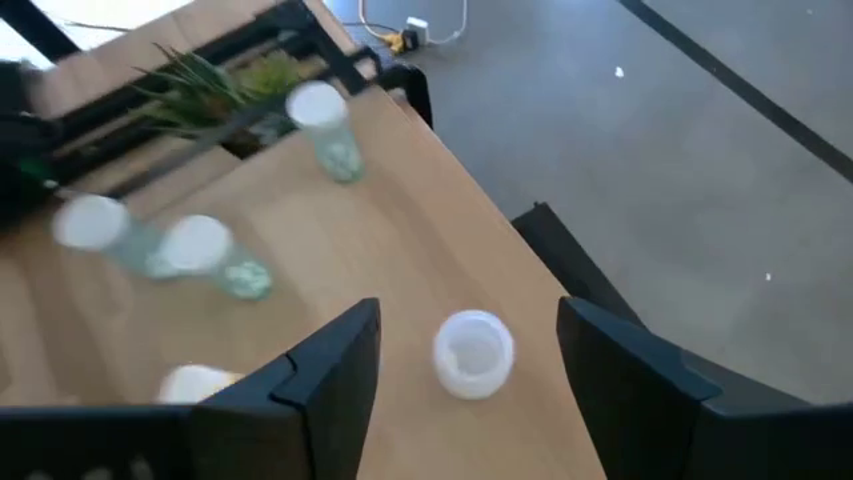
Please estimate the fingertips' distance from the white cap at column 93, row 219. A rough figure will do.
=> approx. 19 cm
